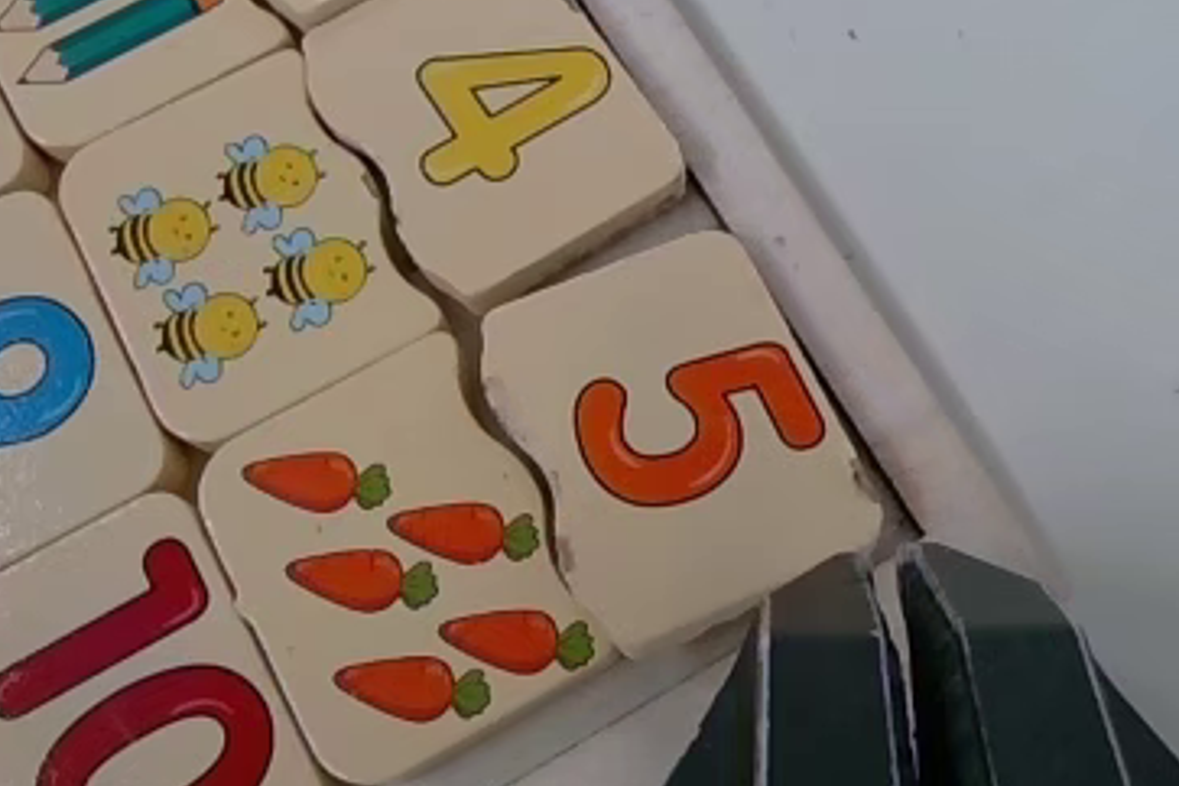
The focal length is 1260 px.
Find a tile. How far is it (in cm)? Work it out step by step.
Location: (521, 147)
Edge pixels: (392, 181), (605, 44)
Size in pixels = sqrt((605 - 392)**2 + (181 - 44)**2) = 253 px
True size ~ 2.5 cm
Depth = focal length * true size / size in pixels = 1260 * 2.5 / 253 = 12.5 cm
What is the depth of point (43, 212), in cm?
12.3
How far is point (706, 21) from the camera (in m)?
0.129
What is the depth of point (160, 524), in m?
0.115
